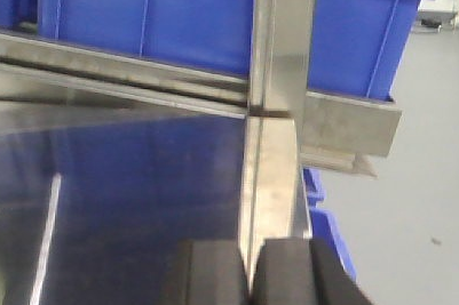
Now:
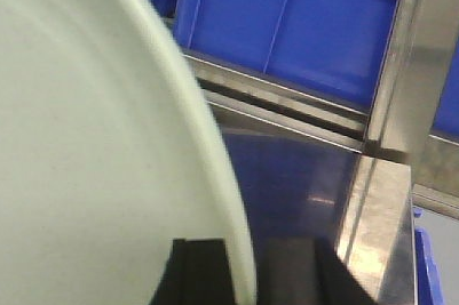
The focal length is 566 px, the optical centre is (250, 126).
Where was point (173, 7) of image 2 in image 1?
[35, 7]
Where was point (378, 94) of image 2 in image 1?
[253, 55]
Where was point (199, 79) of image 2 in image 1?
[73, 69]
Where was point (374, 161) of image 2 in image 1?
[261, 121]
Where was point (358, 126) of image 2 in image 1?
[242, 95]
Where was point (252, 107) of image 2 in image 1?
[135, 89]
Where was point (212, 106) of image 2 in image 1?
[95, 94]
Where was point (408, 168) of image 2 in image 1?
[292, 121]
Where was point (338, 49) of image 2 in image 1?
[210, 22]
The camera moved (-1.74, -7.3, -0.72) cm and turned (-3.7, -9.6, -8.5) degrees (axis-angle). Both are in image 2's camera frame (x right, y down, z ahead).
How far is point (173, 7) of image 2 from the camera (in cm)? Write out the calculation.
Match in image 1: (35, 7)
Lens distortion: small
Without the rotation = (35, 7) rotated by (3.7, 9.6, 8.5) degrees = (157, -48)
Parallax in y = -48 - 7 = -55 px
Pixels from centre = -48 - 126 = -174 px
Depth = (focal length × move down - pixels from centre × move ahead) / parallax = (566 × (-7.3) - (-174) × (-0.72)) / (-55) = (-4131.8 - 125.28) / (-55) = -4257.08 / (-55) = 77.4 cm
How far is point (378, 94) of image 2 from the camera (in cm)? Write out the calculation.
Match in image 1: (253, 55)
Lens distortion: small
Without the rotation = (253, 55) rotated by (3.7, 9.6, 8.5) degrees = (363, 24)
Parallax in y = 24 - 94 = -70 px
Pixels from centre = 24 - 126 = -102 px
Depth = (focal length × move down - pixels from centre × move ahead) / parallax = (566 × (-7.3) - (-102) × (-0.72)) / (-70) = (-4131.8 - 73.44) / (-70) = -4205.24 / (-70) = 60.1 cm
